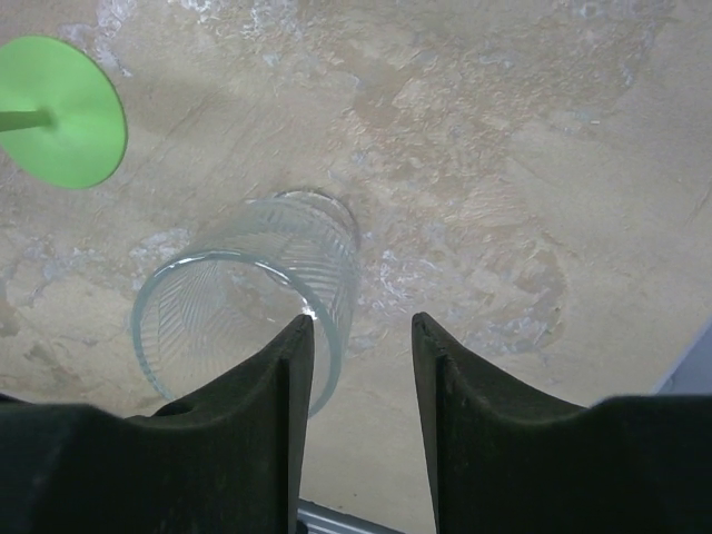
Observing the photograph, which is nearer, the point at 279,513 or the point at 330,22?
the point at 279,513

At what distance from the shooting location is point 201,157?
228 millimetres

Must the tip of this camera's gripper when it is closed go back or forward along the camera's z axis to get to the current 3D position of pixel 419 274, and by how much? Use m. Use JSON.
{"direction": "forward", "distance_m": 0.094}

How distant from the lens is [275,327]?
0.853 ft

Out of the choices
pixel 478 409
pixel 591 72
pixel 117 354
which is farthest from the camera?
pixel 117 354

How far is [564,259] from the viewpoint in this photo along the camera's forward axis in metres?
0.23

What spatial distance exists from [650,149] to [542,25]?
7.9cm

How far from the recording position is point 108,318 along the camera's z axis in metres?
0.28

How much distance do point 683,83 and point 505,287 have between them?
0.405 feet

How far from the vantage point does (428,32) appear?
0.20 meters

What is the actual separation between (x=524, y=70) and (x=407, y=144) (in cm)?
6.2

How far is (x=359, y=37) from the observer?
0.20 meters

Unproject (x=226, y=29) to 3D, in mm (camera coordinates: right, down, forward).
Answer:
(-64, -114, 203)

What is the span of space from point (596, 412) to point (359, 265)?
210mm

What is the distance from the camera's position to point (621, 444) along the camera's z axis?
33mm

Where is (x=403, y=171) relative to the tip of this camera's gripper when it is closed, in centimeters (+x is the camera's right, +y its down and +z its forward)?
(2.1, -6.7, 7.2)

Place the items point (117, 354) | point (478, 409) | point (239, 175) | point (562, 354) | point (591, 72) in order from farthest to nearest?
1. point (117, 354)
2. point (562, 354)
3. point (239, 175)
4. point (591, 72)
5. point (478, 409)

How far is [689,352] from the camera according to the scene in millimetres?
247

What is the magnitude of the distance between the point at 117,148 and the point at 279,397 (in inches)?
7.95

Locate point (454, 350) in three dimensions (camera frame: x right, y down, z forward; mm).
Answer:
(22, 19, 105)

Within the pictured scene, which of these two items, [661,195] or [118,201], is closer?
[661,195]

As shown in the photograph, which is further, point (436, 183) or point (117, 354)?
point (117, 354)

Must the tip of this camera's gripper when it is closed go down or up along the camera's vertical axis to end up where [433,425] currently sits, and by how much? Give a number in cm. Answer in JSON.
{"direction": "down", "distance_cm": 1.8}

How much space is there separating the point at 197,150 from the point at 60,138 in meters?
0.07

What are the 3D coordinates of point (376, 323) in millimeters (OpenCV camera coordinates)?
(8, 30, 258)

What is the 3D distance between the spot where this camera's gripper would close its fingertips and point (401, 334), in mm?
114

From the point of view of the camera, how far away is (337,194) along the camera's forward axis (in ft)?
0.75
